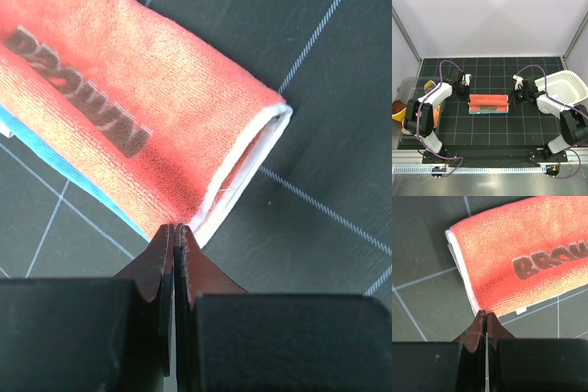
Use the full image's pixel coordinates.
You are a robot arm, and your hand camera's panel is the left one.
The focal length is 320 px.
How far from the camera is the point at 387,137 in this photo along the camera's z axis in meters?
0.17

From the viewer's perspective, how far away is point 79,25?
215mm

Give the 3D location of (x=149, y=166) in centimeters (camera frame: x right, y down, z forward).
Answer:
(-2.6, -1.6, 17.9)

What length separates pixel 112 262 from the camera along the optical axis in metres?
0.25

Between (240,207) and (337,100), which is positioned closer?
(337,100)

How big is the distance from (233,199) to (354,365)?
151 mm

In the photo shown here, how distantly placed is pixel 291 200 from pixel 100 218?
14.3 cm

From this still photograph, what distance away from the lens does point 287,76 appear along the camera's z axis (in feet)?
0.61

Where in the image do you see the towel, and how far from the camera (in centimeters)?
(121, 106), 20.2 centimeters

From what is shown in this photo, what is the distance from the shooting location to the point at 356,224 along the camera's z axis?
0.18 metres

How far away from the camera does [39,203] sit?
0.27m

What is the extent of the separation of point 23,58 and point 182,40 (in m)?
0.11

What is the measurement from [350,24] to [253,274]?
0.15m

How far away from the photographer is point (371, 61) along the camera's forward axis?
0.17 m

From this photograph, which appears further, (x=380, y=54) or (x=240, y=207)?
(x=240, y=207)

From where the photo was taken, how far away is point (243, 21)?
0.19 meters

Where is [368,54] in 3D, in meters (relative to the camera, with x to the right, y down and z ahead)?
(0.089, -0.073, 0.169)
